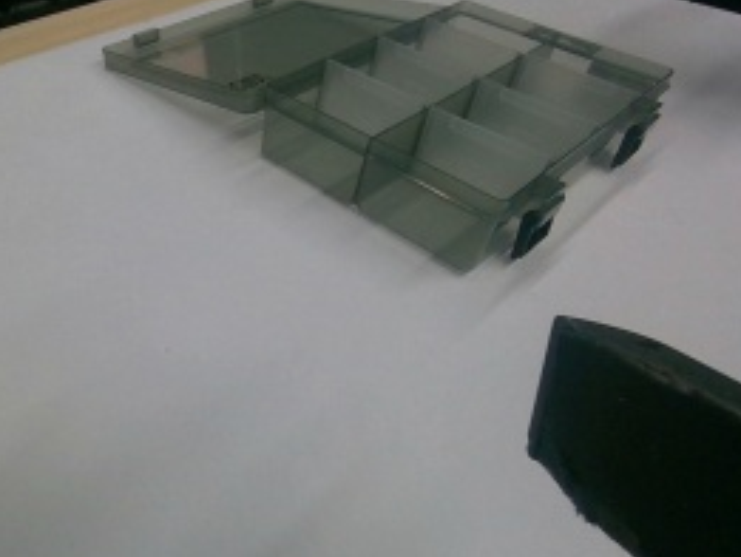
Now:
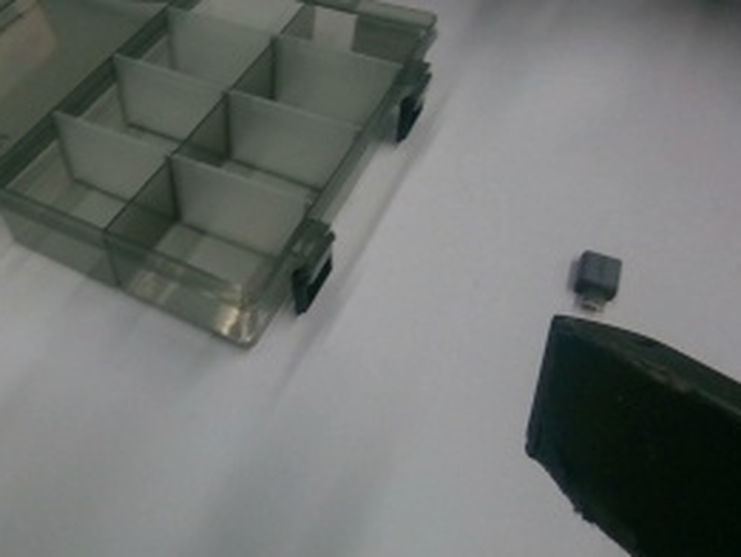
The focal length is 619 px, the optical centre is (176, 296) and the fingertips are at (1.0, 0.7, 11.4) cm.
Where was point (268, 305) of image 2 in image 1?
[491, 241]
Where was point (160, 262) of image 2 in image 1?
[423, 170]
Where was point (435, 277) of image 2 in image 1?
[640, 269]
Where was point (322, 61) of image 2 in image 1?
[562, 79]
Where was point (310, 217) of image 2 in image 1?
[548, 175]
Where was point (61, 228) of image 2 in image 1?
[328, 134]
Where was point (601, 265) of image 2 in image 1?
out of view
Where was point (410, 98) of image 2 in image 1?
[637, 127]
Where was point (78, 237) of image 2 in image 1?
[343, 143]
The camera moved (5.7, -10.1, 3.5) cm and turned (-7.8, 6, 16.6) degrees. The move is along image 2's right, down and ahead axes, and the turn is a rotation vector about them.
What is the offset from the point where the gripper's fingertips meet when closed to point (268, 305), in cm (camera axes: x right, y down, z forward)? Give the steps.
In image 1: (491, 241)
Lens distortion: small
Corrected for the turn = (491, 241) rotated by (7.8, -6, -16.6) degrees = (382, 82)
Disparity in y = 82 − 305 = -223 px
Pixels from centre = 82 − 296 = -214 px
Depth = (focal length × move down − pixels from centre × move ahead) ÷ disparity = (619 × (-10.1) − (-214) × 3.5) ÷ (-223) = (-6251.9 − (-749)) ÷ (-223) = -5502.9 ÷ (-223) = 24.7 cm
Right of the camera = (x − centre x) × depth ÷ focal length = (268 − 176) × 24.7 ÷ 619 = 3.7 cm
Down from the camera = (y − centre y) × depth ÷ focal length = (305 − 296) × 24.7 ÷ 619 = 0.4 cm
From the fingertips = (right, down, depth) − fingertips = (3.7, 0.4, 24.7) − (1.0, 0.7, 11.4) = (2.7, -0.3, 13.3) cm
Would closing now pinch that exact spot? no
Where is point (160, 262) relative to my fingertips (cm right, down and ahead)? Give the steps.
In image 1: (423, 170)
Lens distortion: small
Corrected for the turn = (423, 170) rotated by (7.8, -6, -16.6) degrees = (302, 28)
Disparity in y = 28 − 262 = -234 px
Pixels from centre = 28 − 296 = -268 px
Depth = (focal length × move down − pixels from centre × move ahead) ÷ disparity = (619 × (-10.1) − (-268) × 3.5) ÷ (-234) = (-6251.9 − (-938)) ÷ (-234) = -5313.9 ÷ (-234) = 22.7 cm
Right of the camera = (x − centre x) × depth ÷ focal length = (160 − 176) × 22.7 ÷ 619 = -0.6 cm
Down from the camera = (y − centre y) × depth ÷ focal length = (262 − 296) × 22.7 ÷ 619 = -1.2 cm
From the fingertips = (right, down, depth) − fingertips = (-0.6, -1.2, 22.7) − (1.0, 0.7, 11.4) = (-1.6, -1.9, 11.3) cm
Would closing now pinch that exact spot? no
